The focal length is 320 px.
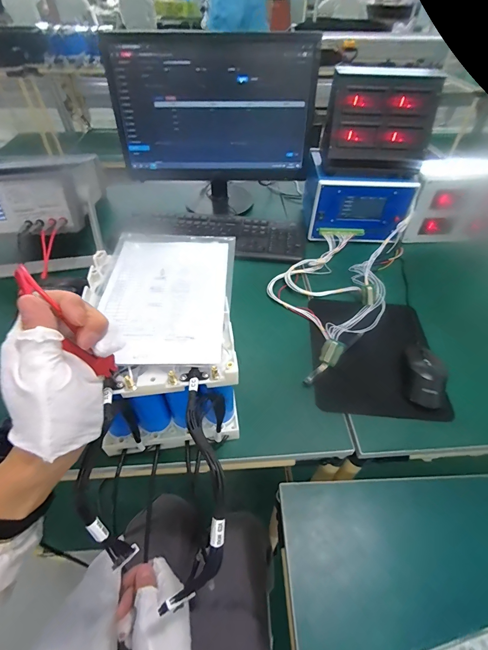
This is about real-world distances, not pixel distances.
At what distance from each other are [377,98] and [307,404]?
0.554m

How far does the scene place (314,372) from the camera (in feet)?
1.663

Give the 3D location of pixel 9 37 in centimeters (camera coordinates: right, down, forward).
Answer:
(-142.4, -174.2, 195.6)

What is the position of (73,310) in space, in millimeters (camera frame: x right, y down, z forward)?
(-126, -11, 237)

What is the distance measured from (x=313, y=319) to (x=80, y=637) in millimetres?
594

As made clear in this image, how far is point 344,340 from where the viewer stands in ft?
1.806

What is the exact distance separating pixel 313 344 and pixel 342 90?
0.463 metres

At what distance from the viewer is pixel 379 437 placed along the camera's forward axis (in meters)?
0.449

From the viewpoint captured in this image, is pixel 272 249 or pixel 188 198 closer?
pixel 272 249

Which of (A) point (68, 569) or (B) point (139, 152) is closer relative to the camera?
(B) point (139, 152)

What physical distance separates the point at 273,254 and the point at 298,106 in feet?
1.063

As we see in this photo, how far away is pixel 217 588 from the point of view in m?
0.548

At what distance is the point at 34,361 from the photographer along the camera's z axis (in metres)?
0.211

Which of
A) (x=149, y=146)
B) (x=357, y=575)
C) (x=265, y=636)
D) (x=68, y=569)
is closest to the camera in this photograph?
(x=357, y=575)

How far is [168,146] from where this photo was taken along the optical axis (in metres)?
0.753

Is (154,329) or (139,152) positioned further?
(139,152)

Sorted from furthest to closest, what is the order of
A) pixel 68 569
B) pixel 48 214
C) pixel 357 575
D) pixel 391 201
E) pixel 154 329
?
pixel 68 569 → pixel 391 201 → pixel 48 214 → pixel 357 575 → pixel 154 329

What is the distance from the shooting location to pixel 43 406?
20.9 centimetres

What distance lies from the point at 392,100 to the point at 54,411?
705 mm

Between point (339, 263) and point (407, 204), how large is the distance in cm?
17.9

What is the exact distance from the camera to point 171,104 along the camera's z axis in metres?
0.698

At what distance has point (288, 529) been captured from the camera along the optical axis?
44.2cm

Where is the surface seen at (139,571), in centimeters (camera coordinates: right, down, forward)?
(-12.6, 29.9, 39.1)
